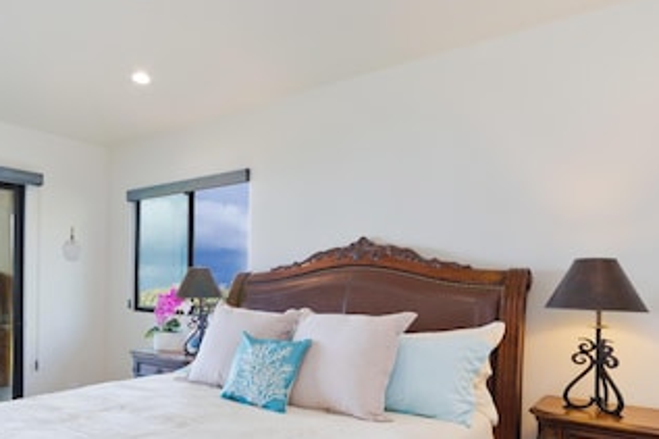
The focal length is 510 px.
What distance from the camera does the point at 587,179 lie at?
9.41 ft

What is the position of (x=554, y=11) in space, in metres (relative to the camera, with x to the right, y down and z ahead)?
(1.01, -0.96, 2.94)

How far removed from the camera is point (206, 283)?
353cm

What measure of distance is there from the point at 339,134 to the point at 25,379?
129 inches

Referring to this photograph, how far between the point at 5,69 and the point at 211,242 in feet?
6.19

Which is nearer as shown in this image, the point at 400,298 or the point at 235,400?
the point at 235,400

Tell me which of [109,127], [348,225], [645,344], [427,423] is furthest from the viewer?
[109,127]

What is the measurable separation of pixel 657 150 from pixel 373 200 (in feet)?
4.41

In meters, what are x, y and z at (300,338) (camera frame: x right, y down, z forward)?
(-0.17, 0.60, 2.54)

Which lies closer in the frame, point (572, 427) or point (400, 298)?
point (572, 427)

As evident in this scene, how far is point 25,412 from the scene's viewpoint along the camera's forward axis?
1.78 meters

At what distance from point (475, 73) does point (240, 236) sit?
1.85m

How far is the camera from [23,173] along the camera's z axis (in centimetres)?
399

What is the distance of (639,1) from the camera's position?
114 inches

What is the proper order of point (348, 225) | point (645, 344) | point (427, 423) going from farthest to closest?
1. point (348, 225)
2. point (645, 344)
3. point (427, 423)

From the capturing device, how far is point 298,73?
3.43 m

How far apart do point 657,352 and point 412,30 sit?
1.94 metres

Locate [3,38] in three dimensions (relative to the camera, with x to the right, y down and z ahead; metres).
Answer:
(-1.81, -1.00, 2.68)

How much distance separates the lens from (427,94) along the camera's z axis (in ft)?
10.8

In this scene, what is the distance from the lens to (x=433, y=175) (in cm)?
321

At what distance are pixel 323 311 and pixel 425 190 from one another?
912 millimetres

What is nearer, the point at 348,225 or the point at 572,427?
the point at 572,427

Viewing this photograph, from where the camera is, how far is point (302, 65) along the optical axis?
331 cm
